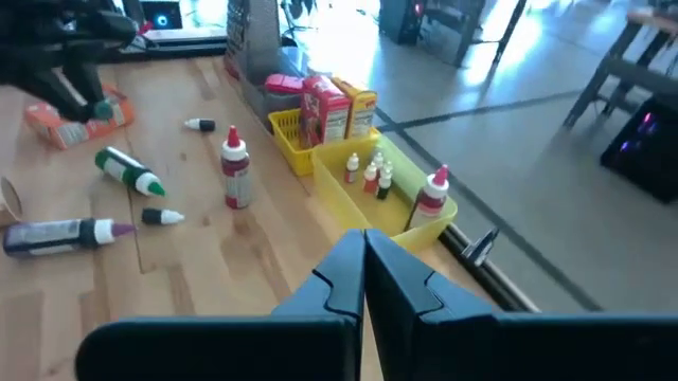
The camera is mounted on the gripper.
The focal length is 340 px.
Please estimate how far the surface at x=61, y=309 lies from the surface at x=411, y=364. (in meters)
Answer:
The surface at x=61, y=309 and the surface at x=411, y=364 sit about 0.40 m from each other.
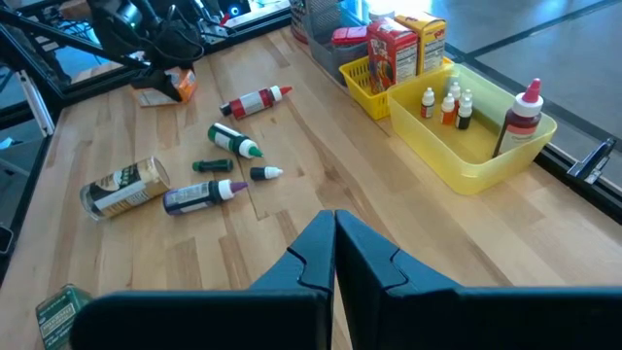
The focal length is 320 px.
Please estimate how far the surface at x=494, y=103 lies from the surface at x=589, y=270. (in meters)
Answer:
The surface at x=494, y=103 and the surface at x=589, y=270 sit about 0.22 m from each other.
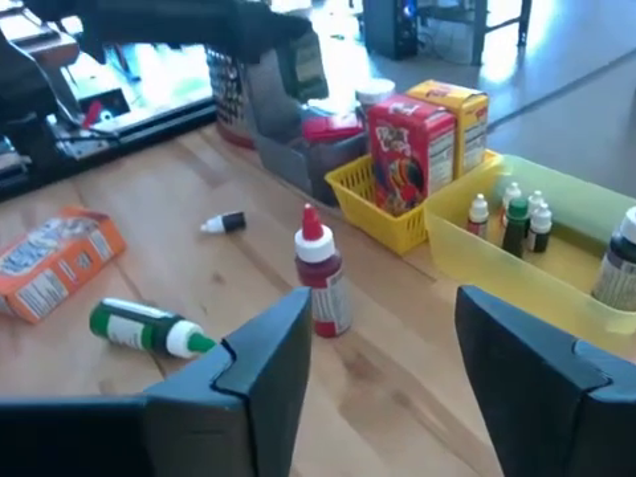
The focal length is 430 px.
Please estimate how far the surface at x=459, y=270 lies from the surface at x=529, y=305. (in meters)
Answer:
The surface at x=459, y=270 and the surface at x=529, y=305 sit about 0.07 m from each other.
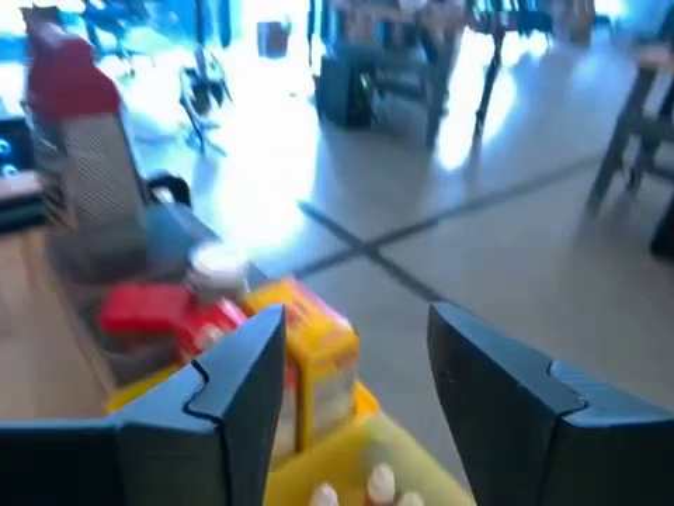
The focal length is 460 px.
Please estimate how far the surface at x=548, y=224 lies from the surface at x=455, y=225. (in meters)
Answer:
The surface at x=548, y=224 and the surface at x=455, y=225 sit about 0.52 m from each other.
